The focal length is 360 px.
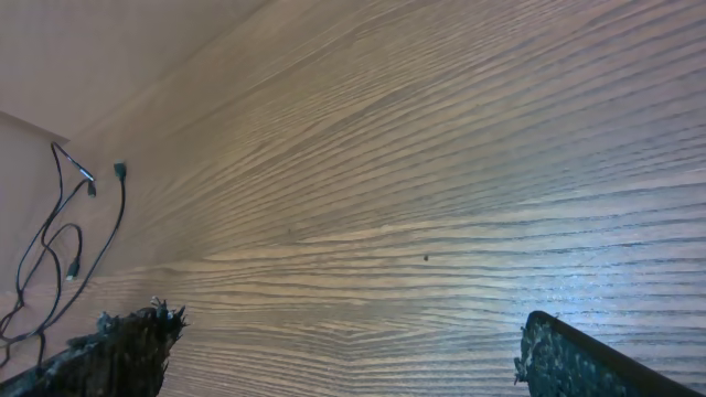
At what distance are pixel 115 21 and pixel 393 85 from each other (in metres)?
0.521

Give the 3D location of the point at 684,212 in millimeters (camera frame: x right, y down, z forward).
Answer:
(160, 7, 170)

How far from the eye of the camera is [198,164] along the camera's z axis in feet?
1.528

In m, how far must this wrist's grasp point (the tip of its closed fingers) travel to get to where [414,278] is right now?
0.150

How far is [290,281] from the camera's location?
300 mm

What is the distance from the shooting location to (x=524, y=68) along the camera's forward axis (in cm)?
24.4

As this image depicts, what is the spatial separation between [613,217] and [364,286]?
0.156 metres

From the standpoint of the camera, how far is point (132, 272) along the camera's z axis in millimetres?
467

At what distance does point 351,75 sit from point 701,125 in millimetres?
258

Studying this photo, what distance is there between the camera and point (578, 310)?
180 millimetres

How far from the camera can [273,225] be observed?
0.338 m

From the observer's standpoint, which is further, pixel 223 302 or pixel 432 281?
pixel 223 302

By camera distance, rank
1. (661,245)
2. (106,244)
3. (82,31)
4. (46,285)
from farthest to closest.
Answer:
(46,285) → (82,31) → (106,244) → (661,245)

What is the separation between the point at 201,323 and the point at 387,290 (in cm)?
20.9

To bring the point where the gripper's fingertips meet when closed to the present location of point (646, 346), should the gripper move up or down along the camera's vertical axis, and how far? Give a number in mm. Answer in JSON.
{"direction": "down", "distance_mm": 33}

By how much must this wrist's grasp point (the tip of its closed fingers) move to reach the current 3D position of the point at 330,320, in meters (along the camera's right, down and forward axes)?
(-0.014, 0.057, 0.170)

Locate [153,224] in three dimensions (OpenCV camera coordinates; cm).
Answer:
(-26.5, 3.7, 47.9)

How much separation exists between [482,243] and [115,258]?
1.694 ft

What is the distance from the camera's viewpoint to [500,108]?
24.5cm

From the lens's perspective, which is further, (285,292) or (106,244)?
(106,244)

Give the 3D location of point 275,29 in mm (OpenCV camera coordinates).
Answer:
(-99, -223, 472)

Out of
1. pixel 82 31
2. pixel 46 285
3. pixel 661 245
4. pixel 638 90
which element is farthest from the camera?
pixel 46 285

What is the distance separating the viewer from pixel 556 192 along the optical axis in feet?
0.674

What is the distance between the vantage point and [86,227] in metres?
0.624

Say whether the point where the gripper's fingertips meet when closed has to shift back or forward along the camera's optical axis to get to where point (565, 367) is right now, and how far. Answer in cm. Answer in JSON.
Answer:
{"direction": "back", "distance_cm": 1.7}

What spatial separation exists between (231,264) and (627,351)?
1.022ft

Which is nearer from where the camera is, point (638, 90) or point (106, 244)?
point (638, 90)
